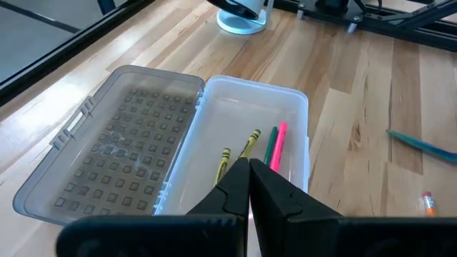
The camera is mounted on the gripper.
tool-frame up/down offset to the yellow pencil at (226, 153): 6 cm down
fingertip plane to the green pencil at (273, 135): 18 cm
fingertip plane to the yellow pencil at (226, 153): 15 cm
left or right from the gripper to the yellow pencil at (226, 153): left
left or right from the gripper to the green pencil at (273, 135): right
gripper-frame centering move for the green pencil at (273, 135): 4 cm right, 5 cm down
